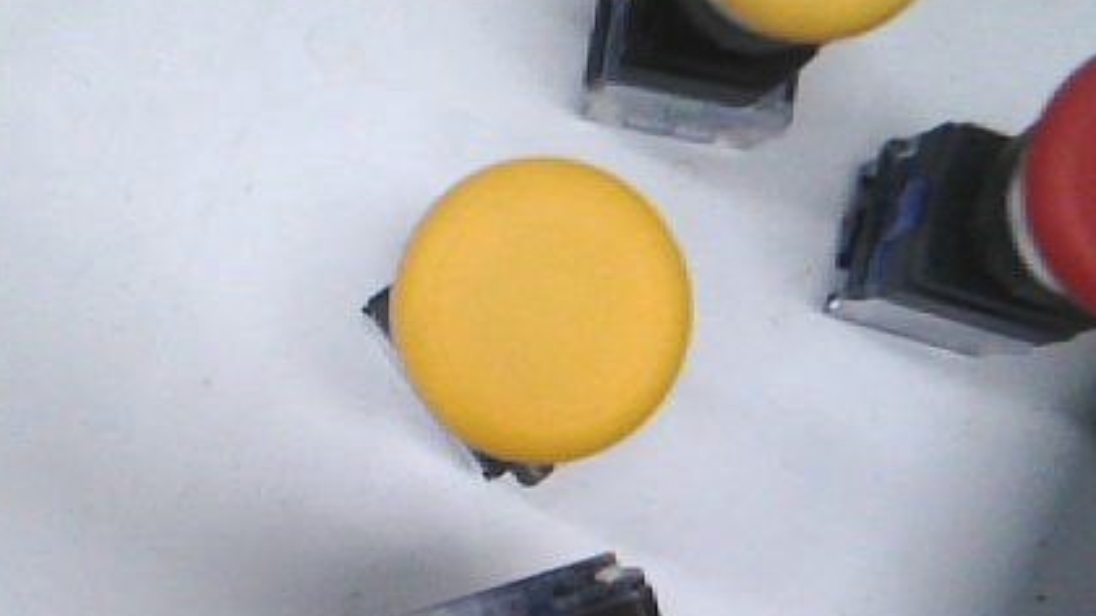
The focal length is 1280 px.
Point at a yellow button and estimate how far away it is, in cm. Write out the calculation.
Pixel: (538, 296)
Opposite edges: (475, 175), (610, 446)
Apparent size = √((610 - 475)² + (446 - 175)²) = 303 px
Physical size ≈ 3.8 cm
Depth = focal length × physical size / apparent size = 1280 × 3.8 / 303 = 16.1 cm
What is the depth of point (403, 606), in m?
0.235
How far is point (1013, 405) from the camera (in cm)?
25.1
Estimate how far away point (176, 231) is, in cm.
22.5
